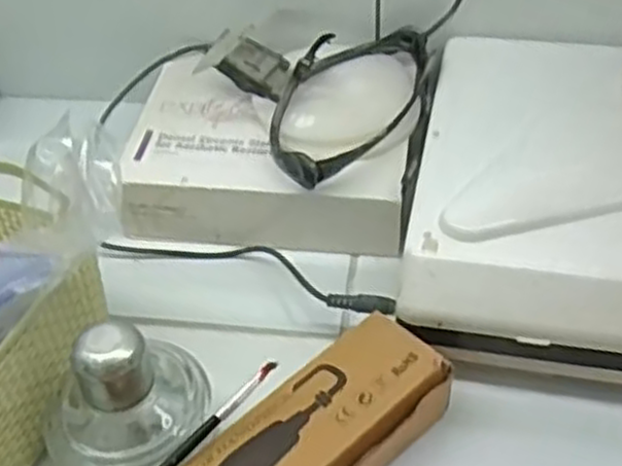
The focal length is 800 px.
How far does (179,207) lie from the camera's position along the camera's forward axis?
1.520 feet

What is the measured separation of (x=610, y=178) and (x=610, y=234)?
3.8cm

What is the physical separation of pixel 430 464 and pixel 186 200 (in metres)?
0.200

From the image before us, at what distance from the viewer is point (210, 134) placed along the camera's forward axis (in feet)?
1.579

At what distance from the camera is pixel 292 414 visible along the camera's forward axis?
0.350m

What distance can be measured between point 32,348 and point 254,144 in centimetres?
18.2

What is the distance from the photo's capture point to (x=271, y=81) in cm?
48.6

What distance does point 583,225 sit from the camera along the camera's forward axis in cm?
38.0

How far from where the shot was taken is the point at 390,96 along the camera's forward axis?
482 millimetres

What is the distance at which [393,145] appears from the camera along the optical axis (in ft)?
1.514

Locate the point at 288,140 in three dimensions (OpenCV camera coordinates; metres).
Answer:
(-0.012, -0.053, 0.457)

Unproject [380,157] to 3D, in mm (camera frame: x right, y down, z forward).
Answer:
(40, -43, 458)

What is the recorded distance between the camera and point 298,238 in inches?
18.59

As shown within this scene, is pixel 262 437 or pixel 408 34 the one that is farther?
pixel 408 34

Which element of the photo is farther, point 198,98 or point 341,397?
point 198,98

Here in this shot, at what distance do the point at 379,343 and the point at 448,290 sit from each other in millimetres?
40

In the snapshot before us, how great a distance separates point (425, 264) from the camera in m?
0.372

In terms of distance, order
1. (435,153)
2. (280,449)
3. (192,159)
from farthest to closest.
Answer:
(192,159), (435,153), (280,449)

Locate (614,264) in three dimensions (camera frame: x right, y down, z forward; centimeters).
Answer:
(13.6, 1.4, 35.7)

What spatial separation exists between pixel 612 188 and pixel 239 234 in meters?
0.207

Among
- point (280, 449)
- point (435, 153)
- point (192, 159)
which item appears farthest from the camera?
point (192, 159)

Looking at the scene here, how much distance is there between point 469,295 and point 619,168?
107mm

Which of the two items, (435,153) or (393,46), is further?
(393,46)
